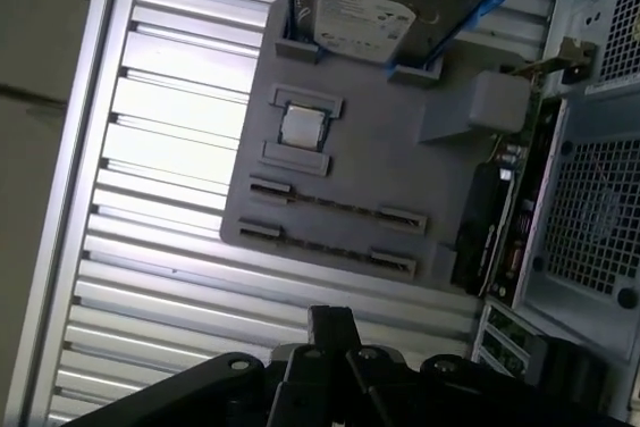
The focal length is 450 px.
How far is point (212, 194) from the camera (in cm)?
37.8
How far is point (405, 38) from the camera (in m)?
0.294
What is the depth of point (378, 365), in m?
0.108
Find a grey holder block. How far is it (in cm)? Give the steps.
Position in the image: (488, 106)
Edges: (470, 81), (476, 133)
Size in the image = sqrt((476 - 470)**2 + (133 - 81)**2) = 52 px
Actual size ~ 2.9 cm
Distance = focal length * actual size / size in the image = 450 * 2.9 / 52 = 25.1 cm
